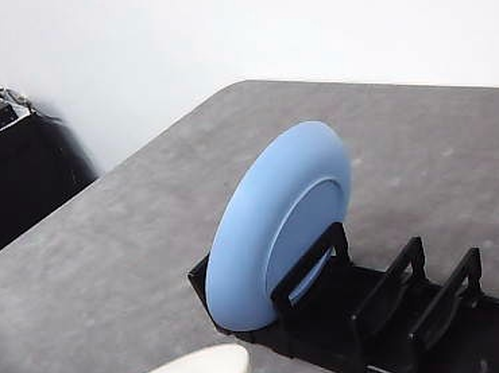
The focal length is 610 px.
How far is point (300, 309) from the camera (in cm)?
55.9
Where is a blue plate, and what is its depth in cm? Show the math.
Position in the image: (287, 198)
Edges: (212, 316), (336, 135)
Size in pixels = sqrt((336 - 212)^2 + (316 - 135)^2) = 219 px
Physical size ≈ 18.3 cm
Depth = focal length * physical size / size in pixels = 610 * 18.3 / 219 = 51.0 cm
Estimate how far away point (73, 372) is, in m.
0.643
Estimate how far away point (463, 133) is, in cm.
75.4
